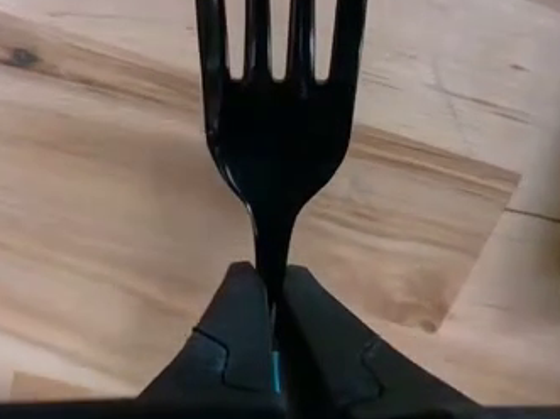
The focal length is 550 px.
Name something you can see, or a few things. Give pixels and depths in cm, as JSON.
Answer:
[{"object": "fork", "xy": [278, 136], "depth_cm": 9.4}]

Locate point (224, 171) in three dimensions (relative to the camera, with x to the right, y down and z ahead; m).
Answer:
(-0.010, -0.007, 0.096)

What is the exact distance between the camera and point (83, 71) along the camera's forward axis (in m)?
0.107

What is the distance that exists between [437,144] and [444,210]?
0.016 meters

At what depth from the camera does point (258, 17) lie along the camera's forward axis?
0.088 meters

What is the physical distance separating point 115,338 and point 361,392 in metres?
0.089

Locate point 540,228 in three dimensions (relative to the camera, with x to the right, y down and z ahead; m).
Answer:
(0.058, 0.004, 0.128)

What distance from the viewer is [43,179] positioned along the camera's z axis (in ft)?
0.380

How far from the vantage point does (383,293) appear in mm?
133

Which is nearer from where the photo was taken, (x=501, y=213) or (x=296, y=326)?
(x=296, y=326)

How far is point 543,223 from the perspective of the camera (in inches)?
5.02

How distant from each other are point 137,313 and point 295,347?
6.3cm

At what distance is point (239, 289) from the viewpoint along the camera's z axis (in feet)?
0.303

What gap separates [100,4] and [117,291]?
6.5 centimetres

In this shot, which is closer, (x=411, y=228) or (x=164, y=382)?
(x=164, y=382)

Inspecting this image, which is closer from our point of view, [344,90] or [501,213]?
[344,90]

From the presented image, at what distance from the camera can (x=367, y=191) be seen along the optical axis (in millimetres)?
122

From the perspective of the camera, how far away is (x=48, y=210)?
0.390 ft
